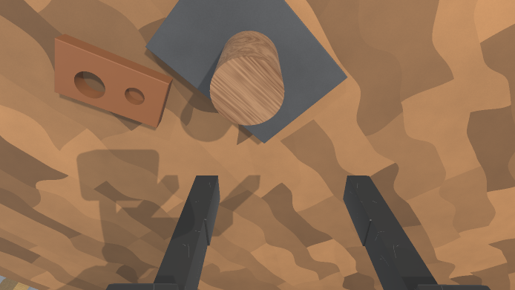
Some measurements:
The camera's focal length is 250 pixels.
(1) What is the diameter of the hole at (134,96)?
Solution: 1.4 cm
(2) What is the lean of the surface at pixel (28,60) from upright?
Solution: 90 deg
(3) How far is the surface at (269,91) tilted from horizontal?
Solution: 0 deg
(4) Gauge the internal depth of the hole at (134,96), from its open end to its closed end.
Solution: 0.7 cm
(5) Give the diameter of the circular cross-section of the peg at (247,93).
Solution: 3.9 cm
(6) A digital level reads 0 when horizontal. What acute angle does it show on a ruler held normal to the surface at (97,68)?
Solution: 90 deg
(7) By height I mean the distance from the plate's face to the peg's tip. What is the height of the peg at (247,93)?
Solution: 5.2 cm
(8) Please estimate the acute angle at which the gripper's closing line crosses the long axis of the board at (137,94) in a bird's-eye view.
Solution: 25 deg
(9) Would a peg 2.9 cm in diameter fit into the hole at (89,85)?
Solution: No
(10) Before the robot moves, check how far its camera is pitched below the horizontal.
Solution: 53 deg
